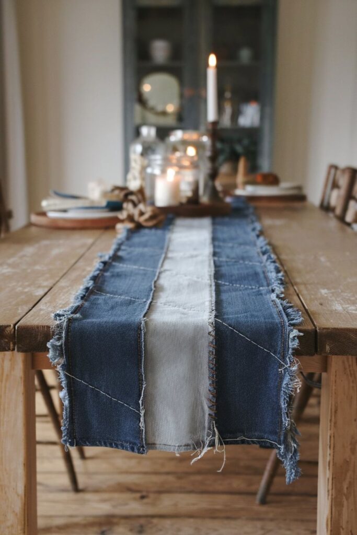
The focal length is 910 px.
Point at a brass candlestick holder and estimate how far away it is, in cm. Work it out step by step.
Position in the image: (212, 165)
Opposite edges: (211, 201), (212, 120)
Span in the image = sqrt((212 - 211)**2 + (201 - 120)**2) = 81 px
Physical span ~ 23.1 cm
Distance = focal length * physical span / span in the image = 910 * 23.1 / 81 = 259.5 cm
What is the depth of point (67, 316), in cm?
164.2
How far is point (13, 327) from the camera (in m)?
1.640
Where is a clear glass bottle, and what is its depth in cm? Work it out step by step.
Position in the image: (142, 155)
Opposite edges: (131, 188), (152, 126)
Span in the image = sqrt((152 - 131)**2 + (188 - 126)**2) = 65 px
Physical span ~ 20.5 cm
Distance = focal length * physical span / span in the image = 910 * 20.5 / 65 = 287.0 cm
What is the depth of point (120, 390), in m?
1.643
